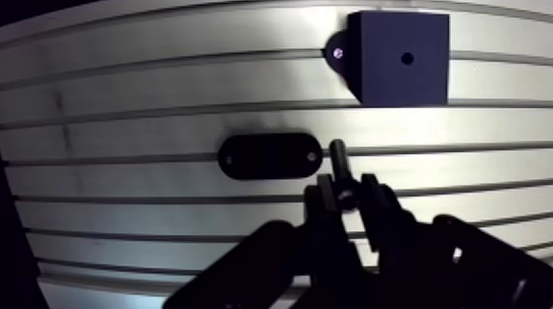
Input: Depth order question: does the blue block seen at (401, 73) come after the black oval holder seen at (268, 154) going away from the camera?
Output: no
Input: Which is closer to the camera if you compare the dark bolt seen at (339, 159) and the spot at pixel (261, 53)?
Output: dark bolt seen at (339, 159)
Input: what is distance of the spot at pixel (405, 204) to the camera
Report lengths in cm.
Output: 39.0
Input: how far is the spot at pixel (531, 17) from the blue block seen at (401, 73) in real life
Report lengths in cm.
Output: 20.5
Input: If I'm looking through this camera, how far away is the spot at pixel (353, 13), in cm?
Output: 29.7
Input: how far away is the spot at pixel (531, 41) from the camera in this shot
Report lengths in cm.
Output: 31.8
